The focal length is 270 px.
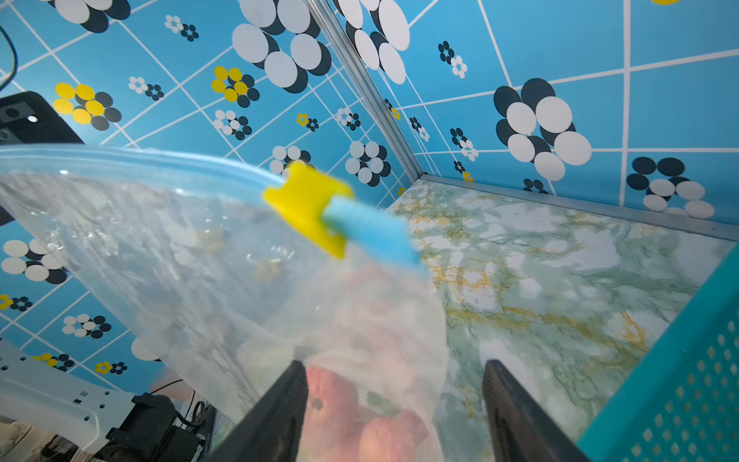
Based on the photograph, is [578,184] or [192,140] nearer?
[578,184]

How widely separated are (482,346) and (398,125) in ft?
1.957

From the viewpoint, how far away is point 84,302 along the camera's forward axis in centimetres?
67.0

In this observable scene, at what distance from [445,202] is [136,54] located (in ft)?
2.418

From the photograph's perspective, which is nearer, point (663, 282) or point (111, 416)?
point (663, 282)

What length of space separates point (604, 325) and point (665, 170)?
0.614 feet

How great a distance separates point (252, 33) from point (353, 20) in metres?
0.244

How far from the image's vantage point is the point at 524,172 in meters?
0.467

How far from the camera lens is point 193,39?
0.617 m

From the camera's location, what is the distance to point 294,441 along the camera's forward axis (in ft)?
0.284

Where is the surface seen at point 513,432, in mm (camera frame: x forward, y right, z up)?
(71, 40, -51)

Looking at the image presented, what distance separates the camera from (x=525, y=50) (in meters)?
0.335

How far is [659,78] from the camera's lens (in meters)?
0.240

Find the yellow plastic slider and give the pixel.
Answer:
(307, 206)

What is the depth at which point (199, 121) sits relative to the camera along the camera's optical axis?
656 mm

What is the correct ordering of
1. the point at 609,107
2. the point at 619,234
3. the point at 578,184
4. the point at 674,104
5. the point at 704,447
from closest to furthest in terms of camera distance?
the point at 704,447 < the point at 674,104 < the point at 609,107 < the point at 619,234 < the point at 578,184

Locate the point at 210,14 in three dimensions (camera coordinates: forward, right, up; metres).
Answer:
(0.616, -0.357, 0.455)

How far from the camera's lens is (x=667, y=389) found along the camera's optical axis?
14.4 centimetres
